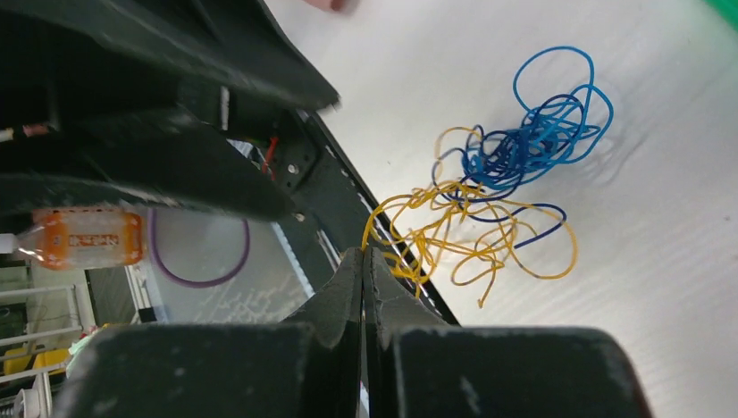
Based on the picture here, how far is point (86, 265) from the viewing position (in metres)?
0.654

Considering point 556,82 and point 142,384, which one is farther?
point 556,82

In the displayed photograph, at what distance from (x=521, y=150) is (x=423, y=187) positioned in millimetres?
92

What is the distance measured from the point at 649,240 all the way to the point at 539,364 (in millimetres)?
244

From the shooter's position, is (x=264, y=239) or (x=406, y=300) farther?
(x=264, y=239)

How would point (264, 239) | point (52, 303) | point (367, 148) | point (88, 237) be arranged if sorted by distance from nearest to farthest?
point (367, 148) → point (264, 239) → point (88, 237) → point (52, 303)

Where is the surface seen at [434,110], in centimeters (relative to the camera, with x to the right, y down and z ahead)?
(5.5, -8.2, 32.2)

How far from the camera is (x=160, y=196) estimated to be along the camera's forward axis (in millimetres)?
136

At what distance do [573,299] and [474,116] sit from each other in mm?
148

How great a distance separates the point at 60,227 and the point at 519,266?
2.311 feet

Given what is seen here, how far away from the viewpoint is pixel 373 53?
367 millimetres

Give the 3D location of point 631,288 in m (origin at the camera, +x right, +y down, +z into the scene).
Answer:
(0.157, 0.048, 0.230)

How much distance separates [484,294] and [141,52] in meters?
0.262

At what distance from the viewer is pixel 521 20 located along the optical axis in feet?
0.905

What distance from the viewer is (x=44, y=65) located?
0.127 metres

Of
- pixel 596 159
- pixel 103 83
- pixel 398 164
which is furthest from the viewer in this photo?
pixel 398 164

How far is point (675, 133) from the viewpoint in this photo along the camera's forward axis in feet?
0.713

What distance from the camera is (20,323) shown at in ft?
12.861

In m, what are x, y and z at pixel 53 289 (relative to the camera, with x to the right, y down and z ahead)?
(-3.409, 0.874, 4.111)

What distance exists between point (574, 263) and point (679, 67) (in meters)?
0.127

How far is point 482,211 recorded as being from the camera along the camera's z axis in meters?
0.292

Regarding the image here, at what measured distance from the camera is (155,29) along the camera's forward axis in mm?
99

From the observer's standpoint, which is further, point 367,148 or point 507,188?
point 367,148
